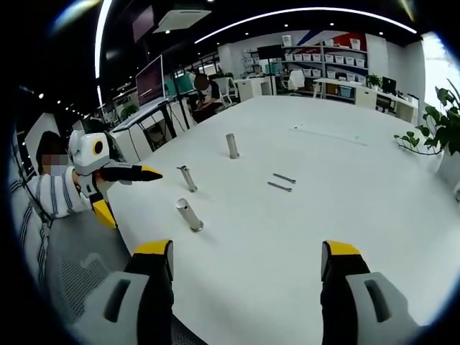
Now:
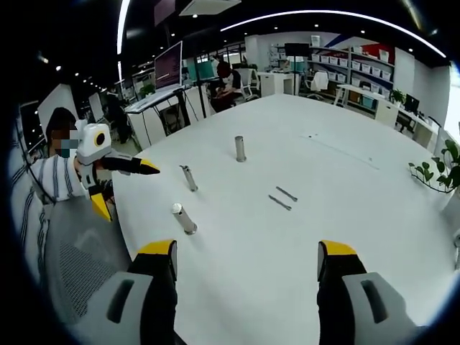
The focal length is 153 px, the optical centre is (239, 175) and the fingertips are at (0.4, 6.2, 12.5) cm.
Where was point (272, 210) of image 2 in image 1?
[272, 194]
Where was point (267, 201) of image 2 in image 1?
[267, 187]
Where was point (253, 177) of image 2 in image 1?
[249, 169]
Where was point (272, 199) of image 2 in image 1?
[271, 185]
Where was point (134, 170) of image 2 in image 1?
[135, 178]
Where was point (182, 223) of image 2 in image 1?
[188, 220]
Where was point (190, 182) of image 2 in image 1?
[189, 183]
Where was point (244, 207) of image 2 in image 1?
[245, 196]
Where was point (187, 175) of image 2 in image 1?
[186, 176]
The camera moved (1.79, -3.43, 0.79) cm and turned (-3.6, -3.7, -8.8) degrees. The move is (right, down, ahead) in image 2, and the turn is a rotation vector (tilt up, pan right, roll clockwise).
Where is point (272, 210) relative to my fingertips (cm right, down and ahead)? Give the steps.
Same point in image 1: (272, 194)
Lens distortion: small
Corrected for the turn = (272, 194) rotated by (3.6, 3.7, 8.8) degrees = (280, 190)
Shift in y = 190 − 210 = -20 px
Pixels from centre = 190 − 175 = 15 px
Depth = (focal length × move down − pixels from centre × move ahead) / shift = (153 × (-3.43) − 15 × 0.79) / (-20) = (-524.79 − 11.85) / (-20) = -536.64 / (-20) = 26.8 cm
Right of the camera ≈ 6.0 cm
Down from the camera ≈ 6.2 cm
Offset = (right, down, depth) − fingertips = (6.0, 6.2, 26.8) − (0.4, 6.2, 12.5) = (5.6, 0.0, 14.3) cm
Between the fingers? no
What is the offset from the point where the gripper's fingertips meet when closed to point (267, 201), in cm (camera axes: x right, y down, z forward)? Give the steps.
Same point in image 1: (267, 187)
Lens distortion: small
Corrected for the turn = (267, 187) rotated by (3.6, 3.7, 8.8) degrees = (276, 182)
Shift in y = 182 − 201 = -19 px
Pixels from centre = 182 − 175 = 7 px
Depth = (focal length × move down − pixels from centre × move ahead) / shift = (153 × (-3.43) − 7 × 0.79) / (-19) = (-524.79 − 5.53) / (-19) = -530.32 / (-19) = 27.9 cm
Right of the camera = (x − centre x) × depth / focal length = (267 − 239) × 27.9 / 153 = 5.1 cm
Down from the camera = (y − centre y) × depth / focal length = (201 − 175) × 27.9 / 153 = 4.7 cm
Offset = (right, down, depth) − fingertips = (5.1, 4.7, 27.9) − (0.4, 6.2, 12.5) = (4.7, -1.5, 15.4) cm
Between the fingers? no
